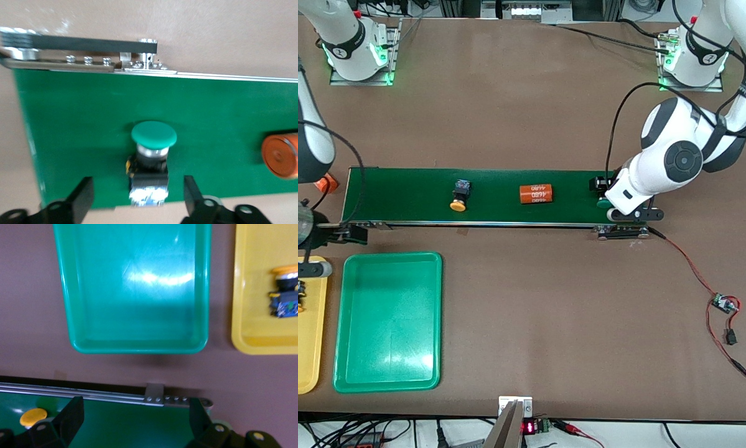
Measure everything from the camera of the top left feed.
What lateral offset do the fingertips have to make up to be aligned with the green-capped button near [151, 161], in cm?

Something like 1.1 cm to the right.

